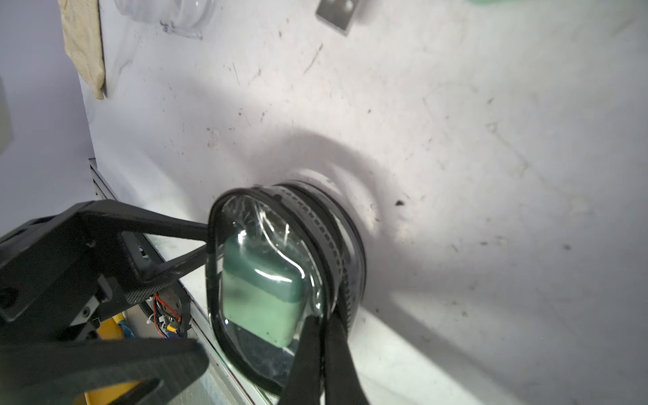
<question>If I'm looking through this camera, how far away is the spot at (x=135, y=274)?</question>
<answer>15.1 centimeters.</answer>
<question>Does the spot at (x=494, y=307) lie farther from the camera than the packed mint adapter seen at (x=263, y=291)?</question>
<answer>No.</answer>
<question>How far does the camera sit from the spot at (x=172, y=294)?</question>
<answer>26.1 centimeters.</answer>
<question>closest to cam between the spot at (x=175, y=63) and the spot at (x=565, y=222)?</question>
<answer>The spot at (x=565, y=222).</answer>
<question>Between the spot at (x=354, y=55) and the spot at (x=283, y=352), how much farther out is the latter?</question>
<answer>2.0 centimeters.</answer>
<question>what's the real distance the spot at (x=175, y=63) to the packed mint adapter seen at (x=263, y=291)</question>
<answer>16.5 centimeters.</answer>
